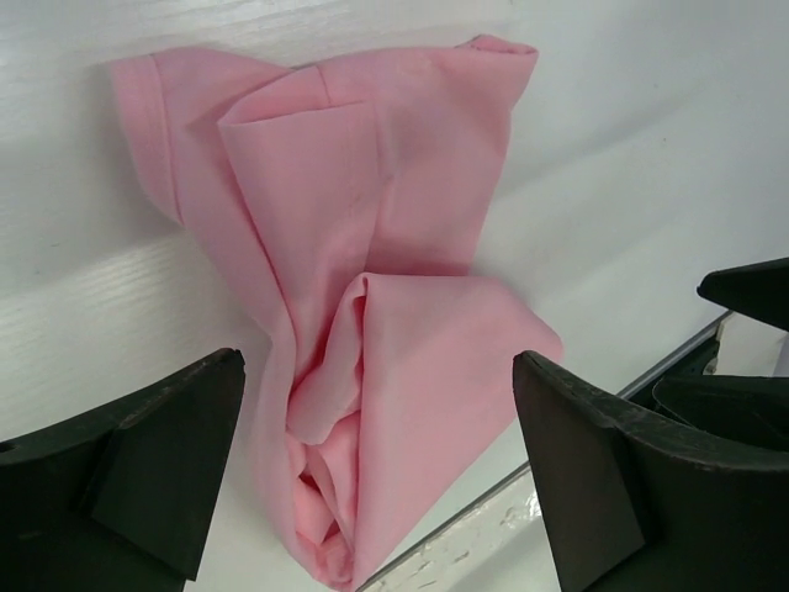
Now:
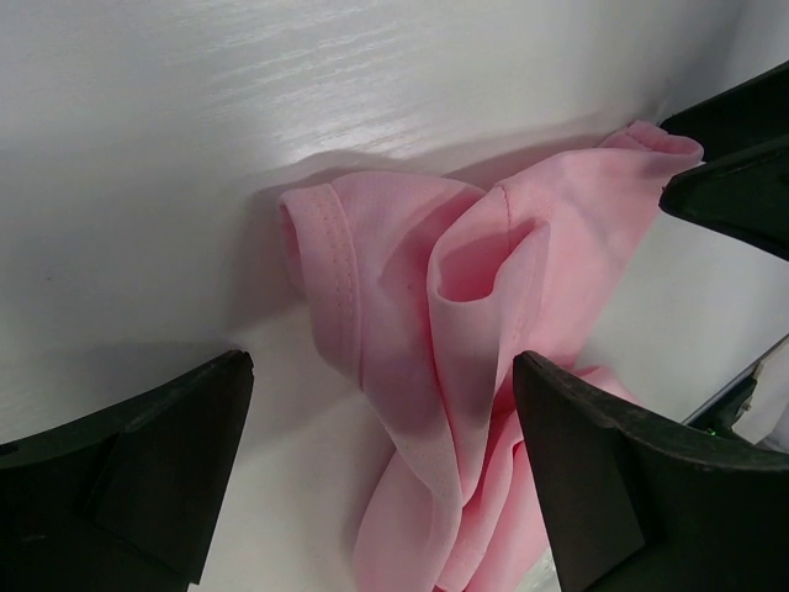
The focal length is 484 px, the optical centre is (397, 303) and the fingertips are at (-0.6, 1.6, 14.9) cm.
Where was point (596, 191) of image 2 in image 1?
[432, 87]
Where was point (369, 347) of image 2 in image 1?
[181, 181]
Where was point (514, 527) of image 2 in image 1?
[376, 391]
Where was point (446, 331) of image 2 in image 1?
[240, 155]
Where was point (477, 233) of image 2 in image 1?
[291, 103]
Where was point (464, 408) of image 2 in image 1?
[280, 246]
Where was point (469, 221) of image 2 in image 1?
[281, 91]
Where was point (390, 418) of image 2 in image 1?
[210, 250]
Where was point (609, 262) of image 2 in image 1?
[468, 163]
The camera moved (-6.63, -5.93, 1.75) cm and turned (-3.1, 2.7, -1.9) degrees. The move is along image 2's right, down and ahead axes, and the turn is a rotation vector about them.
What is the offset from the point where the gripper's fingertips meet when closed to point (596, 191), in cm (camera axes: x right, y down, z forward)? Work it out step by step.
In image 1: (432, 87)
Lens distortion: small
Corrected for the turn = (432, 87) rotated by (3.1, -2.7, 1.9) degrees = (417, 56)
Shift in x = 417 - 596 = -179 px
Pixels from centre = 417 - 397 = 20 px
Depth = (focal length * move right - pixels from centre * move ahead) / shift = (484 * (-6.63) - 20 * 1.75) / (-179) = (-3208.92 - 35) / (-179) = -3243.92 / (-179) = 18.1 cm
Right of the camera = (x - centre x) * depth / focal length = (596 - 397) * 18.1 / 484 = 7.4 cm
Down from the camera = (y - centre y) * depth / focal length = (191 - 303) * 18.1 / 484 = -4.2 cm
From the fingertips = (right, down, depth) - fingertips = (7.4, -4.2, 18.1) - (-0.6, 1.6, 14.9) = (8.0, -5.8, 3.2) cm
Between the fingers? no
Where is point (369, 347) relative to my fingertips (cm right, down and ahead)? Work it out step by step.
In image 1: (181, 181)
Lens distortion: small
Corrected for the turn = (181, 181) rotated by (3.1, -2.7, 1.9) degrees = (154, 142)
Shift in x = 154 - 369 = -215 px
Pixels from centre = 154 - 397 = -243 px
Depth = (focal length * move right - pixels from centre * move ahead) / shift = (484 * (-6.63) - (-243) * 1.75) / (-215) = (-3208.92 - (-425.25)) / (-215) = -2783.67 / (-215) = 12.9 cm
Right of the camera = (x - centre x) * depth / focal length = (369 - 397) * 12.9 / 484 = -0.7 cm
Down from the camera = (y - centre y) * depth / focal length = (347 - 303) * 12.9 / 484 = 1.2 cm
From the fingertips = (right, down, depth) - fingertips = (-0.7, 1.2, 12.9) - (-0.6, 1.6, 14.9) = (-0.1, -0.4, -2.0) cm
Between the fingers? no
